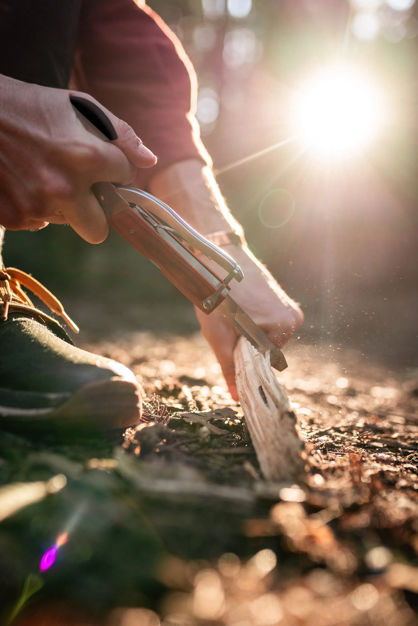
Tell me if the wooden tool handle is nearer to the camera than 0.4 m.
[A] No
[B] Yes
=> [B]
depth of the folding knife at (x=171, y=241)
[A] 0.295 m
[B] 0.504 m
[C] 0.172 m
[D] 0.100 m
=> [A]
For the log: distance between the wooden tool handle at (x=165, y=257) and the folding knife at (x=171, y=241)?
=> 0.012 m
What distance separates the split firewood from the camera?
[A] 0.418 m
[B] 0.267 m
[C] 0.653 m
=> [B]
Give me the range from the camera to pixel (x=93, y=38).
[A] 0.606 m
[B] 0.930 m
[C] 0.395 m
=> [C]
